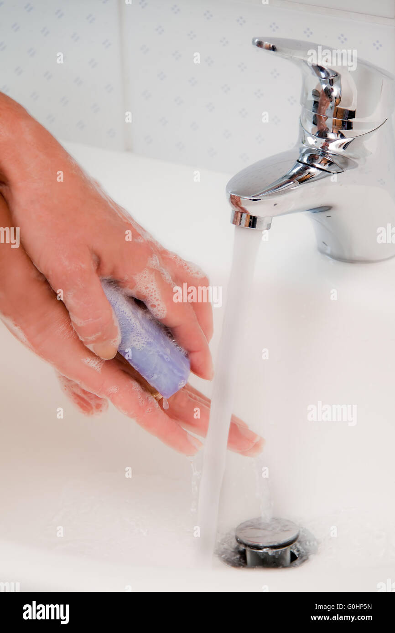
In this image, the depth of pixel (220, 23) is roughly 32.1 inches.
Relative to the camera, the chrome drain stopper sits at a depth of 26.7 inches.
Looking through the camera, pixel (357, 393) is about 28.1 inches away.
The photo places pixel (392, 482) at a depth of 27.2 inches.
Pixel (297, 241) lies at roughly 31.1 inches from the camera.
The actual distance between pixel (392, 482) and the chrome drain stopper located at (267, 542) is close to 3.7 inches.
